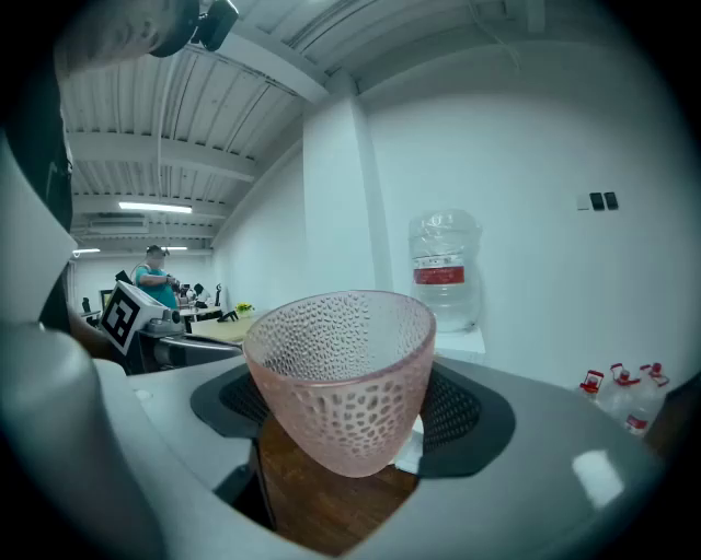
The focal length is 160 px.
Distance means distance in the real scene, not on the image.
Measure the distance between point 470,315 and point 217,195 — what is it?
4.057 m

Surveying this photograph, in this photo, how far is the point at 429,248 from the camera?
0.560m

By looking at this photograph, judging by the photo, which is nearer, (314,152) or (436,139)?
(436,139)

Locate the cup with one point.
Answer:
[341, 377]

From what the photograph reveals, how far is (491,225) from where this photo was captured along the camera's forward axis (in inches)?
27.71

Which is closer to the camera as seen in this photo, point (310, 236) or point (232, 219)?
point (310, 236)

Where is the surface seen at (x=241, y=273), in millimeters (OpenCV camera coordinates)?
(-1972, -65, 2679)

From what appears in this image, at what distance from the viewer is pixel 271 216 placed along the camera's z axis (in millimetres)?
1965

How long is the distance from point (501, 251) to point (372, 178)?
86.2cm

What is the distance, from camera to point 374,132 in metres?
1.020

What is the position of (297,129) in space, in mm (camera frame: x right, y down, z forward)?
(-605, -1684, 1459)

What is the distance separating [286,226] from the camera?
5.823ft

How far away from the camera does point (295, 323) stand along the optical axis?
9.5 cm

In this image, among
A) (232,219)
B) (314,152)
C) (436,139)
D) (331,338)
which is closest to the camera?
(331,338)

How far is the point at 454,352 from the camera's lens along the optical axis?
474 millimetres

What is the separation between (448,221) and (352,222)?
55.6cm

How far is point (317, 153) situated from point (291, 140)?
0.847 meters

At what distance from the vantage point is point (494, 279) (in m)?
0.716
